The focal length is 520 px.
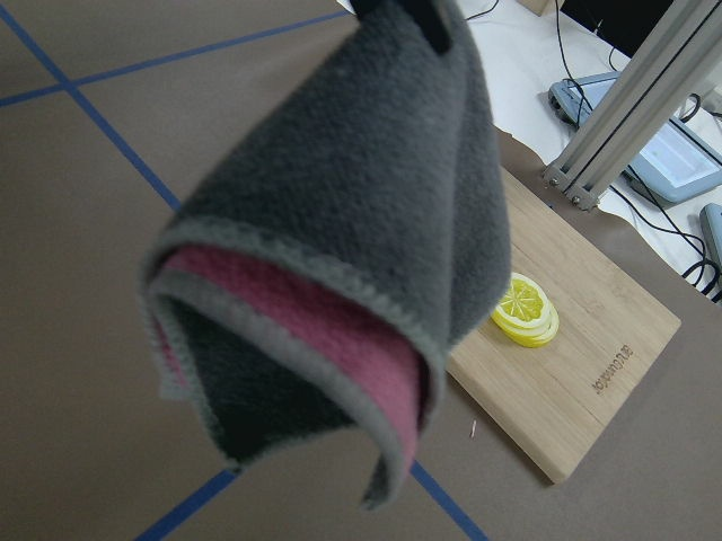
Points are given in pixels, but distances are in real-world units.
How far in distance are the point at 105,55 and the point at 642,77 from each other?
0.54 meters

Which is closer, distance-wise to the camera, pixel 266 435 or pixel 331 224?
pixel 331 224

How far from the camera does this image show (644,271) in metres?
0.57

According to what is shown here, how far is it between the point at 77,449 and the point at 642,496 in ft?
1.36

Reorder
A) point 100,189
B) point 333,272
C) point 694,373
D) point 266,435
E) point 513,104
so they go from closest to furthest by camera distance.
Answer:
point 333,272
point 266,435
point 100,189
point 694,373
point 513,104

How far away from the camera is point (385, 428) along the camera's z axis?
10.4 cm

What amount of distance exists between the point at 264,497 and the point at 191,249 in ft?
0.92

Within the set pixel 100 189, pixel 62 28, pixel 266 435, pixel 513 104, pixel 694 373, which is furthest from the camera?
pixel 513 104

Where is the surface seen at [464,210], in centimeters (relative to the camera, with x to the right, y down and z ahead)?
(2.6, -1.5, 13.2)

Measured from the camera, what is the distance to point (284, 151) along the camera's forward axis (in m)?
0.11

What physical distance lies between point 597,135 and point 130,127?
472 millimetres

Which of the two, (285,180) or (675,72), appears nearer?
(285,180)

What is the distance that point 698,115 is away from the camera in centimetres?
106.8

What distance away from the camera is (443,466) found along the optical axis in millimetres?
383

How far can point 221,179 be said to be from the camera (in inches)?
4.38

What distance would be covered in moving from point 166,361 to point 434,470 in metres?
0.30

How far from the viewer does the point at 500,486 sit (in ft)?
1.26

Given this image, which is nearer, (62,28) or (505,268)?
(505,268)

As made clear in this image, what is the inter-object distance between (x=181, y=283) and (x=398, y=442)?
55mm

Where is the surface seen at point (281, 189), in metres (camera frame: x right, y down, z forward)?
(-0.016, -0.016, 0.105)

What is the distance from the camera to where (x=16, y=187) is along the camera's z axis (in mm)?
428

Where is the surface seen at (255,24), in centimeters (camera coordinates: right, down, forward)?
(-13.5, -31.0, 65.9)

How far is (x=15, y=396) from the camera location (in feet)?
1.11
